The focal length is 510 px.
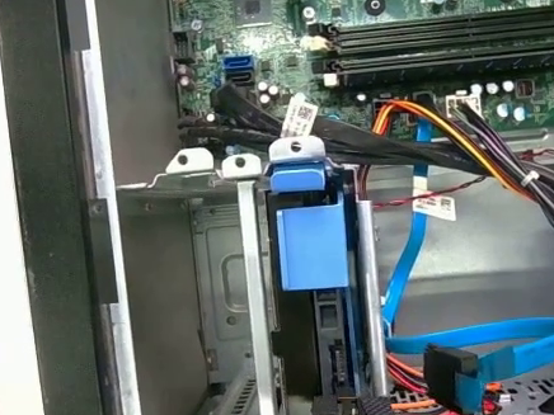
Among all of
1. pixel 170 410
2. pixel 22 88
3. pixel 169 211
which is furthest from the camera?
pixel 169 211

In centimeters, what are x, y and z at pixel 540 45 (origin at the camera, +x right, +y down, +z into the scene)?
(14.8, -9.1, 27.4)

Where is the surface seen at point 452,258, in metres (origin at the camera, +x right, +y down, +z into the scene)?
(0.111, 0.032, 0.309)

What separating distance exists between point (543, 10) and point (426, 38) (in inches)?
2.64

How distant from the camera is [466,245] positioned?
308mm

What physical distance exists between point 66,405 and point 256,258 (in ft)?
0.235

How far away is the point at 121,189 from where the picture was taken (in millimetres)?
164

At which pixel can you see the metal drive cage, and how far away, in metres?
(211, 298), 0.321 metres

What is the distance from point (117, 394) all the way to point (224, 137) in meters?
0.135

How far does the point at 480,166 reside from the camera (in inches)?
9.48

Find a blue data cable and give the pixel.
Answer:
[512, 330]

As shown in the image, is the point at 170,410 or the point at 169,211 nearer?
the point at 170,410

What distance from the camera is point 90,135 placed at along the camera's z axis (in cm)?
15.7

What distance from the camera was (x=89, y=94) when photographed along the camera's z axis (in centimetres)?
15.7

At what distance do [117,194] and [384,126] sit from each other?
0.484ft

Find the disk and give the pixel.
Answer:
(328, 342)

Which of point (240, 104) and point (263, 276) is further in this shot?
point (240, 104)

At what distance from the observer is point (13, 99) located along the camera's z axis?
0.502ft

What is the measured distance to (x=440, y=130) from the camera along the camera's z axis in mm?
247

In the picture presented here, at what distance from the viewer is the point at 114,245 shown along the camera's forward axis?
0.515 ft
